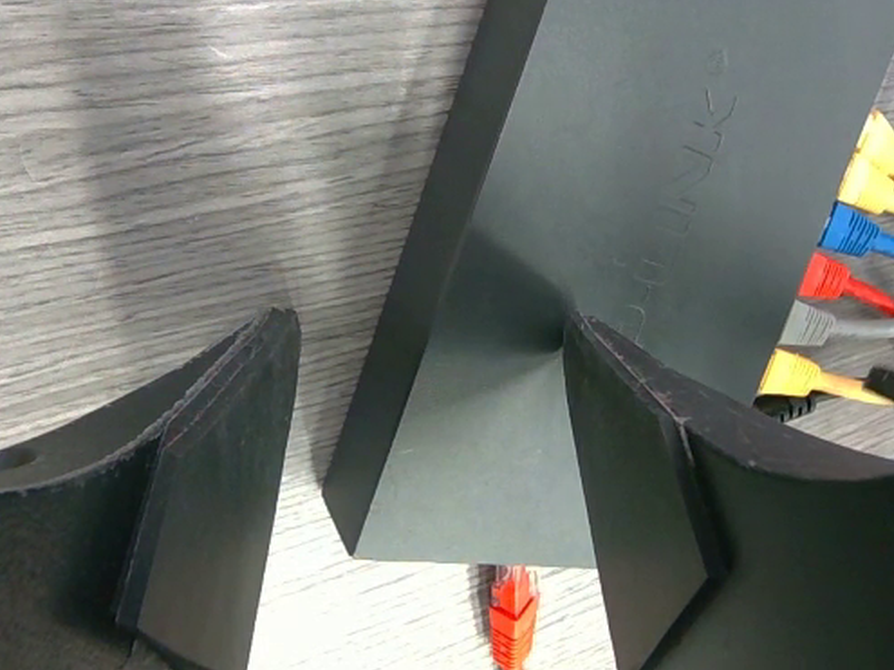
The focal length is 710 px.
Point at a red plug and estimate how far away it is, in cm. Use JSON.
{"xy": [512, 591], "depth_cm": 18.6}
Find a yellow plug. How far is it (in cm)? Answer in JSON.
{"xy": [793, 374], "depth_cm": 20.0}
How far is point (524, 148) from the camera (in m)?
0.137
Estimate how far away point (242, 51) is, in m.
0.135
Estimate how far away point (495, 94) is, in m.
0.140
